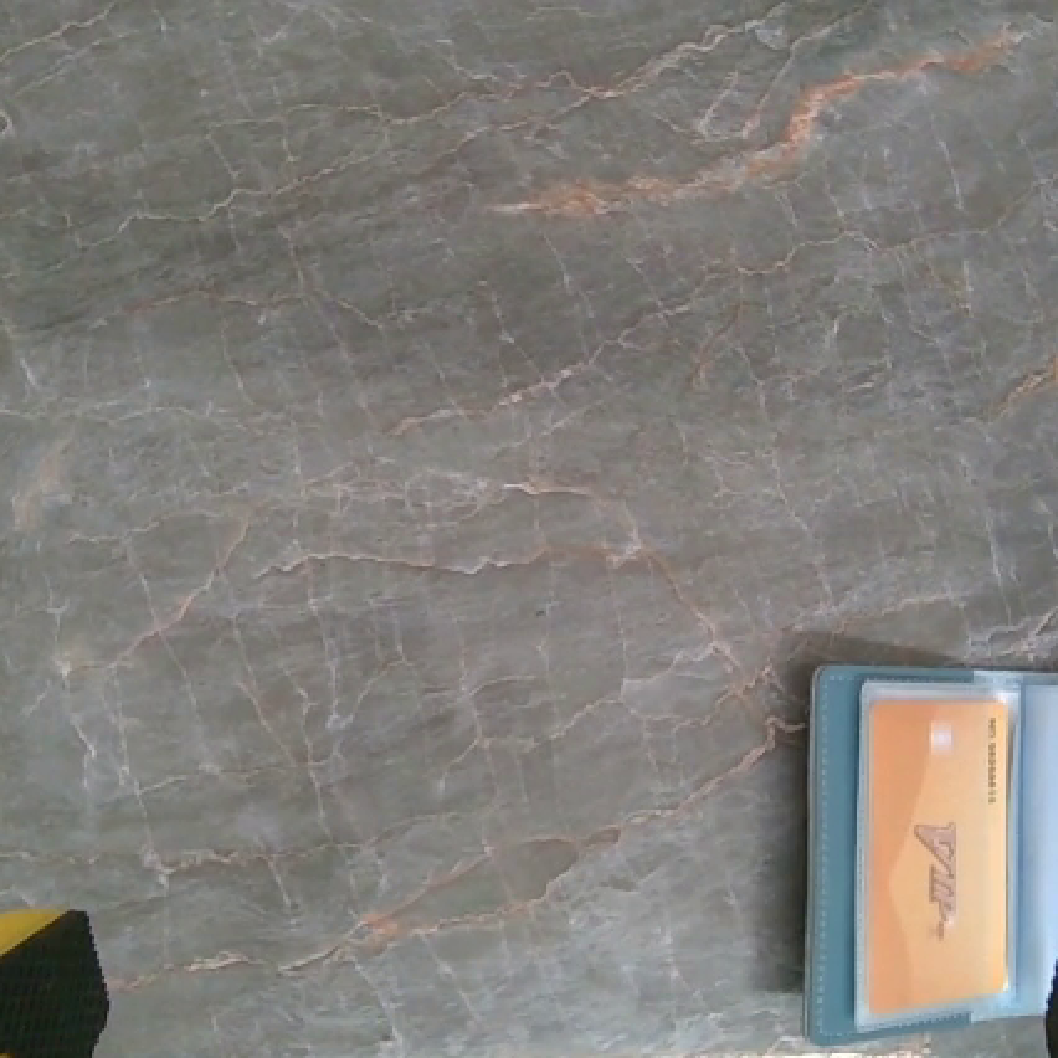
Q: Which way, right or left, should you tell someone standing behind the camera and facing the same way to turn so the card holder at (964, 855) is straight ahead?
A: Right.
Q: Which vertical line of a 3x3 composition grid lies farther from the tan credit card at (937, 751): right or left?
A: Left.
